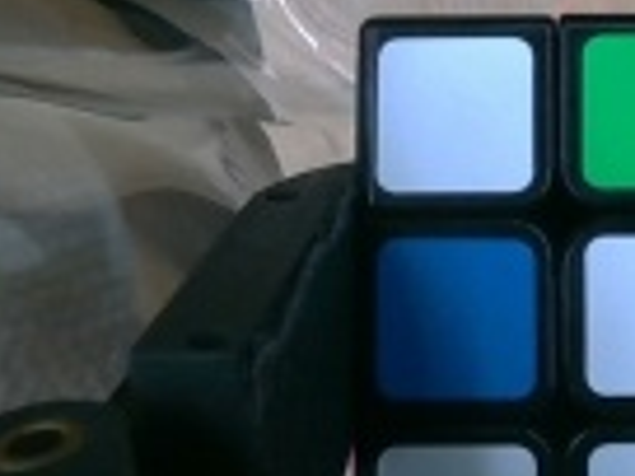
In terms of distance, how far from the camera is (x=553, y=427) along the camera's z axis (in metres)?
0.087

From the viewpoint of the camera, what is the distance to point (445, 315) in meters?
0.090

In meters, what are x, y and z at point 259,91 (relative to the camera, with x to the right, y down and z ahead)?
(-0.013, -0.036, 0.253)

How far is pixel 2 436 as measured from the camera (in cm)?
7.2

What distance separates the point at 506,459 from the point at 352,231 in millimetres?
24

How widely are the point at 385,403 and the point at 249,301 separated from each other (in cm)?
2.1

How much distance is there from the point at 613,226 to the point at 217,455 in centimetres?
3.9

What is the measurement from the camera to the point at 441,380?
90 mm

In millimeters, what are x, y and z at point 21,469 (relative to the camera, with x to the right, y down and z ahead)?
(-17, 14, 68)

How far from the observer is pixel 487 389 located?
0.291ft

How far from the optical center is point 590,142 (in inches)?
3.46

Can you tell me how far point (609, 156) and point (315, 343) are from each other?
3.0 cm

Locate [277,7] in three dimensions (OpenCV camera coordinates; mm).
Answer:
(-9, -55, 249)

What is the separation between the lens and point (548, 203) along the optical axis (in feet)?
0.291

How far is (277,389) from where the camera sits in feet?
0.239

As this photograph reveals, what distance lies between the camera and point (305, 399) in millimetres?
79
